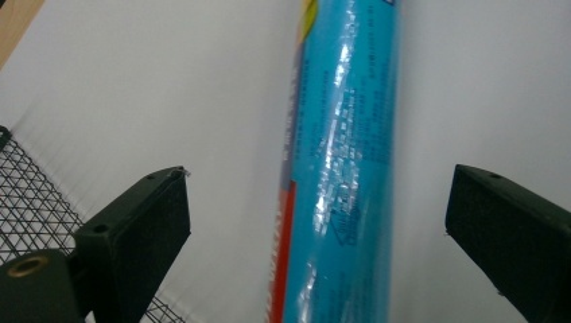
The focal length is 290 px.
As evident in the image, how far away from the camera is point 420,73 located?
17.9 centimetres

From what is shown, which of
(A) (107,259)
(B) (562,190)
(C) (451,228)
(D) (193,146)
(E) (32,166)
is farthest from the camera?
(E) (32,166)

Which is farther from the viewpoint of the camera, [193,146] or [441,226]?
[193,146]

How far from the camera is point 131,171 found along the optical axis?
22.3cm

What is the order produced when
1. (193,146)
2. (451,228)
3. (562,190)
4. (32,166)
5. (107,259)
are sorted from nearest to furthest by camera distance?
(107,259) → (451,228) → (562,190) → (193,146) → (32,166)

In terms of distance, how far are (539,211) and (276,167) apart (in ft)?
0.470

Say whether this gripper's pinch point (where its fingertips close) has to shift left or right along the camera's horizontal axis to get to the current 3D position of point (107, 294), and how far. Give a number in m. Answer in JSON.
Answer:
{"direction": "left", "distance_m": 0.047}

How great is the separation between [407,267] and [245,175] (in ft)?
0.370

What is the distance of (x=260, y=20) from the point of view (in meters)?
0.215

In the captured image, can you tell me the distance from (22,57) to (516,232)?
0.391m

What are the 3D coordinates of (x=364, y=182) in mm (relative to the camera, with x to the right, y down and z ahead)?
(33, 9, 122)

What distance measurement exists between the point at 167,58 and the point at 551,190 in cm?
26.4

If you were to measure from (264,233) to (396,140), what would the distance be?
0.100m

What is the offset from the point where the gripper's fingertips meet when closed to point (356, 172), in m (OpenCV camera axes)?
(0.020, -0.003, 0.008)

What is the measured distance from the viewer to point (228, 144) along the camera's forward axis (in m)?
0.205

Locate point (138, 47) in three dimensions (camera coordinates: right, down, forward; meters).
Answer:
(-0.123, -0.095, 0.242)

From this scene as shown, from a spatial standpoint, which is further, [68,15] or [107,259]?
[68,15]

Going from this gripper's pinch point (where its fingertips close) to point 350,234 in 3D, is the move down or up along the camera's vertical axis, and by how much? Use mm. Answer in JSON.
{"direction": "down", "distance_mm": 22}

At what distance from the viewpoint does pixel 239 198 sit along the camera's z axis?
0.197 m

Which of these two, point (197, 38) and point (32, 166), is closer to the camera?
point (197, 38)

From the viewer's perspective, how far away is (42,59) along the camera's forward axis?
0.889ft

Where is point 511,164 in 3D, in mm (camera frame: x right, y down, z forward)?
(123, 2, 158)

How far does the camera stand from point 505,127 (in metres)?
0.161

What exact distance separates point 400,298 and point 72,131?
0.279 metres

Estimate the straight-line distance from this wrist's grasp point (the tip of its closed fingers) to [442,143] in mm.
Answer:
100

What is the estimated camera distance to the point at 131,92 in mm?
236

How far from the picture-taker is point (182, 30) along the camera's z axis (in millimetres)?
233
